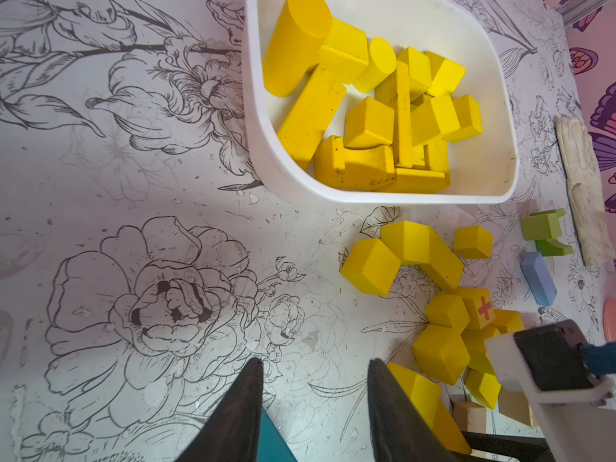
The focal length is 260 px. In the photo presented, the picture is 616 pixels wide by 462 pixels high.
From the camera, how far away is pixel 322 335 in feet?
0.639

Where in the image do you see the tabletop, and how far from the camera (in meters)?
(121, 120), 0.157 meters

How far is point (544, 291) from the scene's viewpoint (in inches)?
12.44

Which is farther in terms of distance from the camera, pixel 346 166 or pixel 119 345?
pixel 346 166

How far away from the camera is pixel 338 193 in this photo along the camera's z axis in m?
0.136

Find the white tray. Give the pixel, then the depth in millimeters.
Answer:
(484, 168), 243 millimeters

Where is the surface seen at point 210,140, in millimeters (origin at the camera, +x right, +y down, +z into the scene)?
(-66, -57, 178)

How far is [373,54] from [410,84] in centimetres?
5.0

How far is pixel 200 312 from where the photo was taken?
16.2cm

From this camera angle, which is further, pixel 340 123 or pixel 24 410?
pixel 340 123

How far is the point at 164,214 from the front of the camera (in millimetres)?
161

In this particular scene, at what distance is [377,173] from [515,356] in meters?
0.146

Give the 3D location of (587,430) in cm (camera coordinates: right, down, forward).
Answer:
(15.0, 10.0, 13.4)

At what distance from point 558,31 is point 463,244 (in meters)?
0.565

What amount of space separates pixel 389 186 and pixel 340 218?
1.87 inches

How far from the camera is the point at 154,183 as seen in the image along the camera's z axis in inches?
6.31

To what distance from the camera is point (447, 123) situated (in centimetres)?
21.6

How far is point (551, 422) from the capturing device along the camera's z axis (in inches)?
5.46

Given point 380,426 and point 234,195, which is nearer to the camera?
point 380,426
